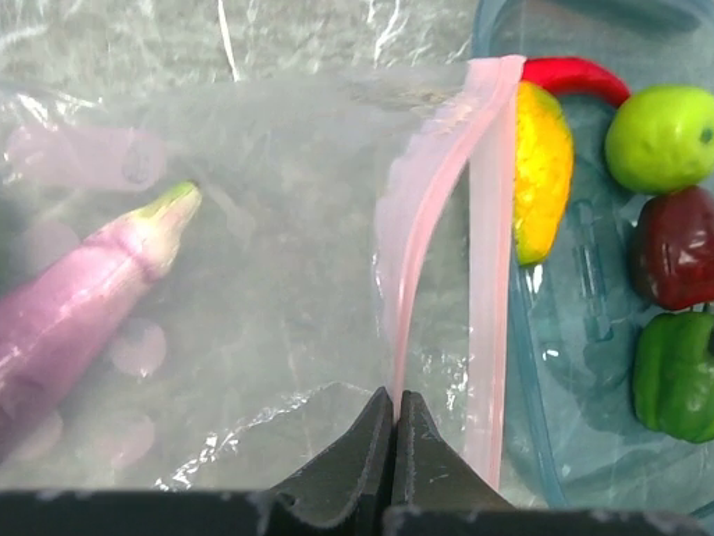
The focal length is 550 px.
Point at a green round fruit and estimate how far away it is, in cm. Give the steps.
Location: (665, 137)
Edges: (665, 85), (665, 192)
Span in pixels = 192 - 85 = 107 px
Real span ~ 7.2 cm
Depth = focal length * real span / span in pixels = 550 * 7.2 / 107 = 37.0 cm
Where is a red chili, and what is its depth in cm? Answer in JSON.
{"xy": [578, 73], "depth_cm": 37.9}
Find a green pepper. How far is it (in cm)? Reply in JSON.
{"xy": [686, 379], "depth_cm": 36.7}
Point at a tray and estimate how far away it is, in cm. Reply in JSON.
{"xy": [578, 460], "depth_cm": 38.8}
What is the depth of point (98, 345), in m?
0.26
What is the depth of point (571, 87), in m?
0.38
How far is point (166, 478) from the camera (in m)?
0.27
